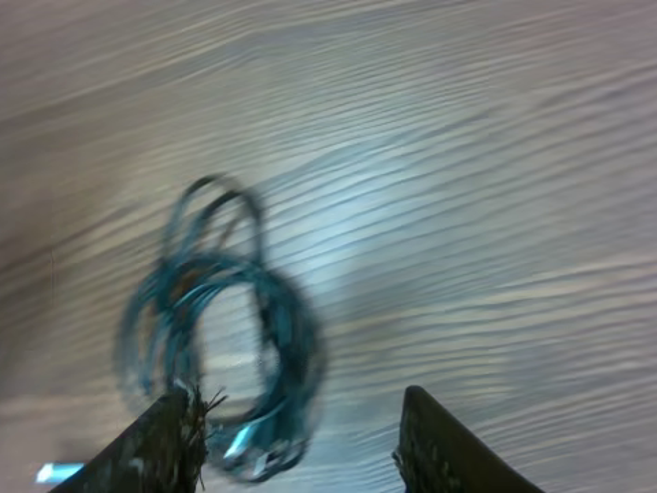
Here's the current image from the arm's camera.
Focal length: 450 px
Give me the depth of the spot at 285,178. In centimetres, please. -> Around 31.8 centimetres.
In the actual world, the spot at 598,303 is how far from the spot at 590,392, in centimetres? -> Around 5.8 centimetres.
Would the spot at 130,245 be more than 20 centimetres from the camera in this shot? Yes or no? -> Yes.
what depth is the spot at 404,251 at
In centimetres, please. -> Around 31.0 centimetres.
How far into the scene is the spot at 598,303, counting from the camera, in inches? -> Around 11.8 inches.
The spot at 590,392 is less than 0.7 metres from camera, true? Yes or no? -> Yes.
